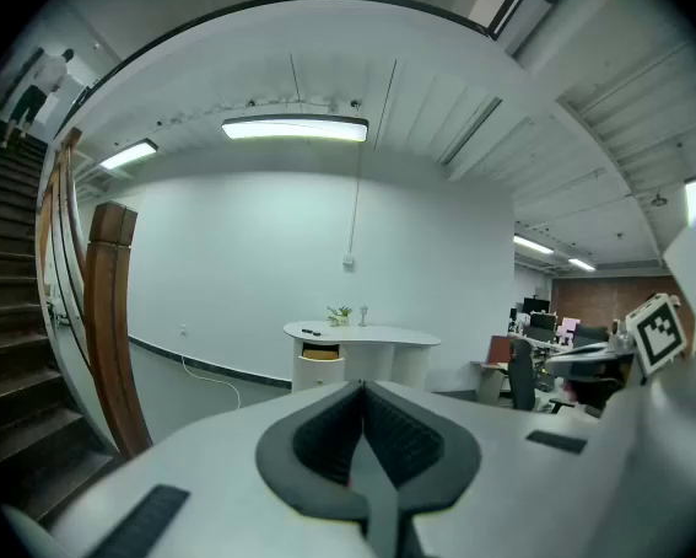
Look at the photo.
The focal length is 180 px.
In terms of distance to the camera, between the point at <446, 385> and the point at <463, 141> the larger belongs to the point at <446, 385>.
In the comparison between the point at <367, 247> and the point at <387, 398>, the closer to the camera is the point at <387, 398>.
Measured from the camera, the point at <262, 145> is 182 cm away.
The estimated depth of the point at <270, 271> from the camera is 175 cm.
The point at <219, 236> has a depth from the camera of 176 cm.
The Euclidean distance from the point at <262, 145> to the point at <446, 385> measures 342 cm.
